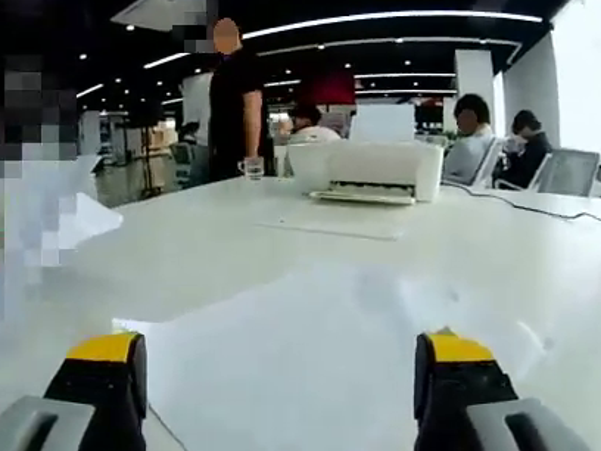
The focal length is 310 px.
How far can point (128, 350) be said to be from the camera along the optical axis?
0.283 feet

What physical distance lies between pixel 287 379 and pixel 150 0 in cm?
354.0

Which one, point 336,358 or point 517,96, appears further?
point 517,96

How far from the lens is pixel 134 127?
4613mm

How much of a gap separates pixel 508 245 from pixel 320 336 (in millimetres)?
384

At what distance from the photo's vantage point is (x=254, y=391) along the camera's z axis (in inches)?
7.94

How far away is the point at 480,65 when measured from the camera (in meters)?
4.317

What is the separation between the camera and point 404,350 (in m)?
0.241

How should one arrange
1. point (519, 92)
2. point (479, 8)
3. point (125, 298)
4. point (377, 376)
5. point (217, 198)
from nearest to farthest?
point (377, 376)
point (125, 298)
point (217, 198)
point (479, 8)
point (519, 92)

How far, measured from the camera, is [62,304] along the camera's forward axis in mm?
285

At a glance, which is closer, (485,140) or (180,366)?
(180,366)

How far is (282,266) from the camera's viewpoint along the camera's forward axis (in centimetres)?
42.5

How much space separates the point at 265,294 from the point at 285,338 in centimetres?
8.8

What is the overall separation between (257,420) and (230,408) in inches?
0.84

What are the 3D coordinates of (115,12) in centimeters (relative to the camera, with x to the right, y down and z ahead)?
(-205.0, -235.6, 240.8)

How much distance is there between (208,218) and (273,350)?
47.0 centimetres

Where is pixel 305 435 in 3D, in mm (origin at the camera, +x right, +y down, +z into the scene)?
(6, 132, 163)

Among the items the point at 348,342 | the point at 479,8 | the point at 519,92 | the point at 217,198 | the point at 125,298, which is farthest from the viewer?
the point at 519,92

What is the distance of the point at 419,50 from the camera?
487.0cm

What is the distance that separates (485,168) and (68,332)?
1.992 meters

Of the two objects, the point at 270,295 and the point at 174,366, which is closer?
the point at 174,366

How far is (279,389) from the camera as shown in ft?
0.672

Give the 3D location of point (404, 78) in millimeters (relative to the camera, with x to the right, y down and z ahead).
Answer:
(2043, -2759, 5261)
